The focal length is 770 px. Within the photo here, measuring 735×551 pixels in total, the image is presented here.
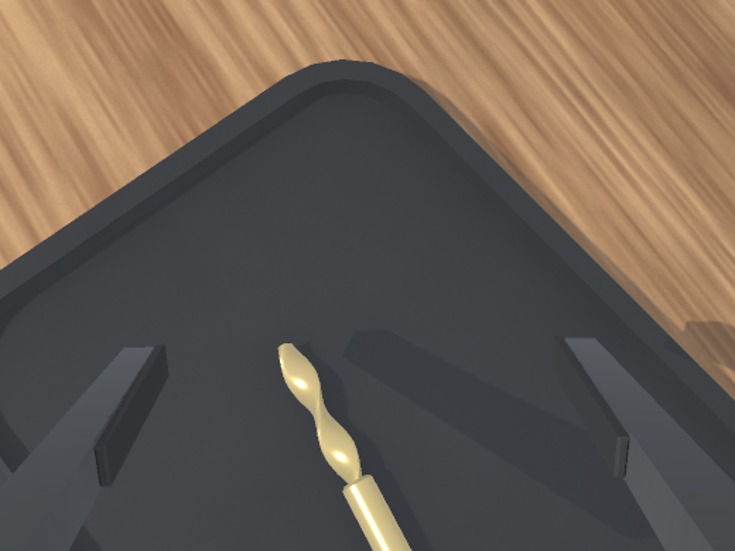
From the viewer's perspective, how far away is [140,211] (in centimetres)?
22.9

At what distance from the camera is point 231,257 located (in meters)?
0.230

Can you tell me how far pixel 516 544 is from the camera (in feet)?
0.685

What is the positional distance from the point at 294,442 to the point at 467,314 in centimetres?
6.4

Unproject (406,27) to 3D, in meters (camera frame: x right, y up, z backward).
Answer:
(0.013, 0.086, -0.269)

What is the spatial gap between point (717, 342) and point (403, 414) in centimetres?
10.2

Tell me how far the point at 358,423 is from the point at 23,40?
0.547ft

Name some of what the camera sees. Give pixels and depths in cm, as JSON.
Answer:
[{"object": "tray", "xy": [399, 358], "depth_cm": 22.4}]

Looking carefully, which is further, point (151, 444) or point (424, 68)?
point (424, 68)

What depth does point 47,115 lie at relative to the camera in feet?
0.799

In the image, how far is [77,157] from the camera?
239 mm

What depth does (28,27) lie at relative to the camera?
254 millimetres

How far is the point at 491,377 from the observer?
22.5cm

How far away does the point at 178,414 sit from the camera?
212 mm

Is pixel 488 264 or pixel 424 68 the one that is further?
pixel 424 68

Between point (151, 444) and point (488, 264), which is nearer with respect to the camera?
point (151, 444)

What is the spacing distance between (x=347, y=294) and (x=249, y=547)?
76 mm

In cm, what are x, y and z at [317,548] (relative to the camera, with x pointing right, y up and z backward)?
(-1.3, -7.3, -20.3)
